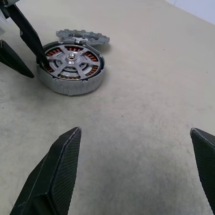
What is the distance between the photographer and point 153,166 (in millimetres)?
176

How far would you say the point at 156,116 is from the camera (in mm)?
223

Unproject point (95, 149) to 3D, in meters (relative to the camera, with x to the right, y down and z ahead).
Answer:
(-0.012, 0.042, 0.179)

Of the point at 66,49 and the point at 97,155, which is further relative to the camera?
the point at 66,49

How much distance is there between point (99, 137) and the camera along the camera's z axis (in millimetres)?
191

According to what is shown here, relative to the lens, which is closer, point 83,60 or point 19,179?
point 19,179

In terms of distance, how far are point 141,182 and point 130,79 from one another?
15.6cm

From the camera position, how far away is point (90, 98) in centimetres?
23.0

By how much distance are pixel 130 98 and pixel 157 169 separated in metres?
0.101

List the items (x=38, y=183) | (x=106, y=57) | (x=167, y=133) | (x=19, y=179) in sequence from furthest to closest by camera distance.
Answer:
(x=106, y=57)
(x=167, y=133)
(x=19, y=179)
(x=38, y=183)

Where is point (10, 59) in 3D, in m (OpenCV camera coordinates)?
(-0.105, -0.052, 0.198)

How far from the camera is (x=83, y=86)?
0.732 ft

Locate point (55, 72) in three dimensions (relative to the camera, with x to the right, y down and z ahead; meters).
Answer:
(-0.062, -0.042, 0.218)

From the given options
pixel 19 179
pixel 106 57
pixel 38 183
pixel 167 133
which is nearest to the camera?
pixel 38 183

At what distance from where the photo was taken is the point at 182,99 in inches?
10.02

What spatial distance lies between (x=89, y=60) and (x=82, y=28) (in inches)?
5.29

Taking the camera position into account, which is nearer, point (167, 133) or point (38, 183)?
point (38, 183)

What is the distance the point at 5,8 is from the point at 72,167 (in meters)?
0.173

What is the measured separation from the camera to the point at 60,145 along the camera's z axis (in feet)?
0.270

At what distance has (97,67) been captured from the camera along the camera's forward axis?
24.3 cm

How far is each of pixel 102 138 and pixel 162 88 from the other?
13.0cm

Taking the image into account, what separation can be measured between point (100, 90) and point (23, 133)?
0.352ft

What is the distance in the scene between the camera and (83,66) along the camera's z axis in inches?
9.34
